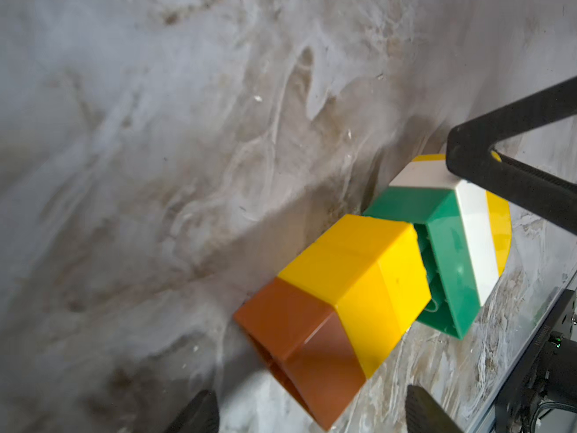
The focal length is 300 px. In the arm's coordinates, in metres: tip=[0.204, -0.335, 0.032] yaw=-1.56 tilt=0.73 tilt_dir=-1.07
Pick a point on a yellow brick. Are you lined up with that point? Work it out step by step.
Yellow brick: at (362, 269)
Where the gripper would land if it went straight down: (311, 402)
Gap right in the picture ≈ 0.011 m
Gap up in the picture ≈ 0.041 m
Picture right, in the arm's axes = (cos(yaw), sin(yaw)) = (cos(-1.56), sin(-1.56)) = (0.011, -1.000)
Picture up, in the arm's axes = (-sin(yaw), cos(yaw)) = (1.000, 0.011)
Move = gap right × picture right + gap up × picture up = 0.011 × (0.011, -1.000) + 0.041 × (1.000, 0.011) = (0.041, -0.011) m
Goal = tip + move = (0.204, -0.335) + (0.041, -0.011) = (0.245, -0.346) m
Distance to move = √(0.041² + (-0.011)²) = 0.042 m
Lined up (within 0.02 m)? 0.042 ≥ 0.02, so no
